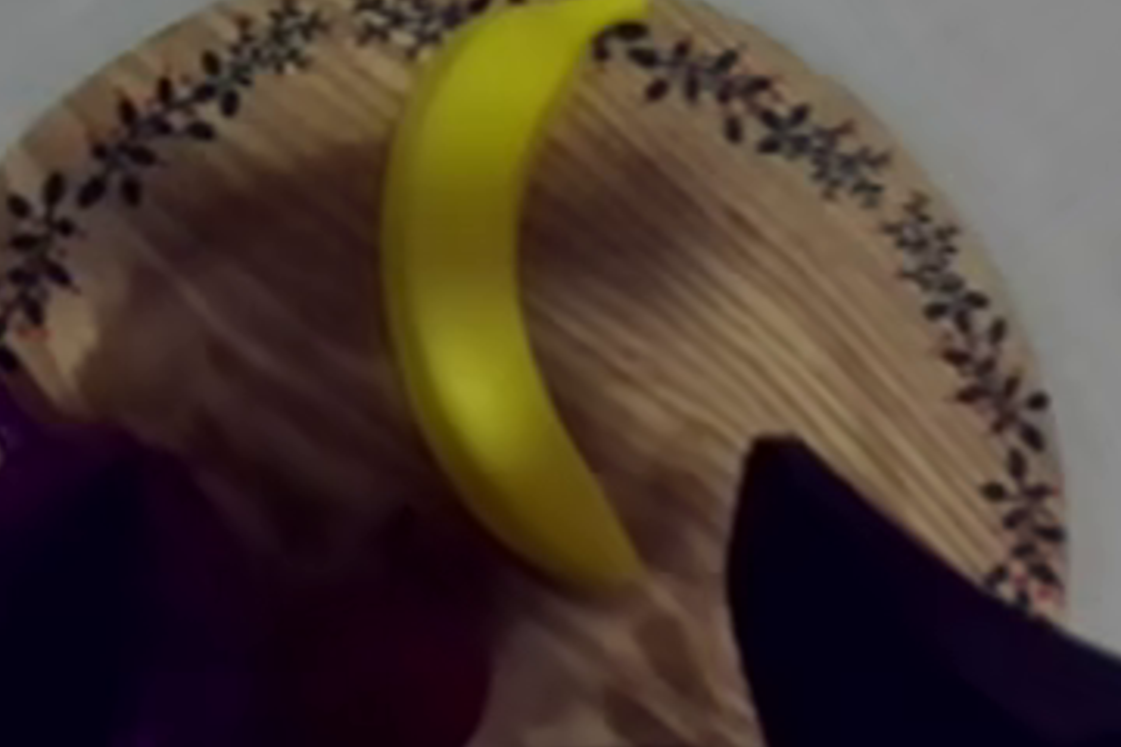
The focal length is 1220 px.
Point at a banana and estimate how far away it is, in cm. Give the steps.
Pixel: (484, 284)
Edge pixels: (510, 545), (516, 7)
Span in the image = sqrt((516 - 510)**2 + (545 - 7)**2) = 538 px
True span ~ 12.6 cm
Distance = focal length * true span / span in the image = 1220 * 12.6 / 538 = 28.6 cm
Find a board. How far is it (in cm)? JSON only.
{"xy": [876, 191], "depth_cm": 30.9}
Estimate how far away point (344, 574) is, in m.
0.28
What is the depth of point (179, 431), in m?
0.28
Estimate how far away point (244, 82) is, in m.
0.30
